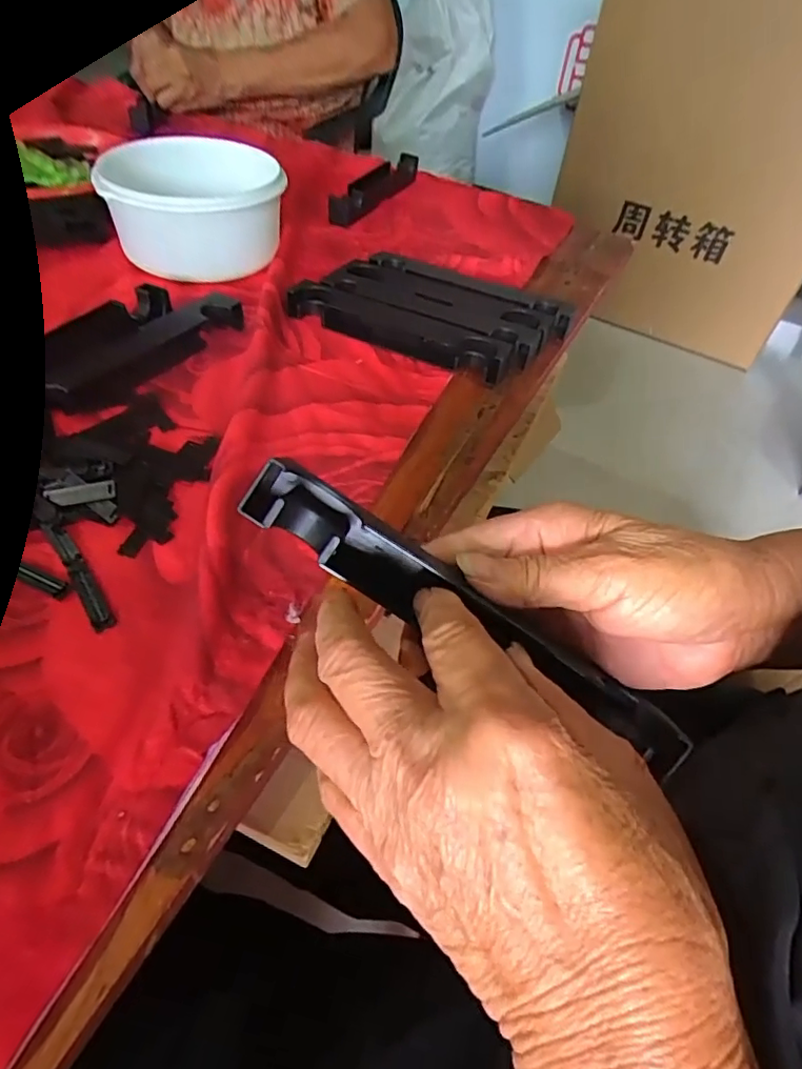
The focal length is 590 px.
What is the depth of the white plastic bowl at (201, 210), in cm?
56.1
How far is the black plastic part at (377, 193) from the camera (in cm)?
71.1
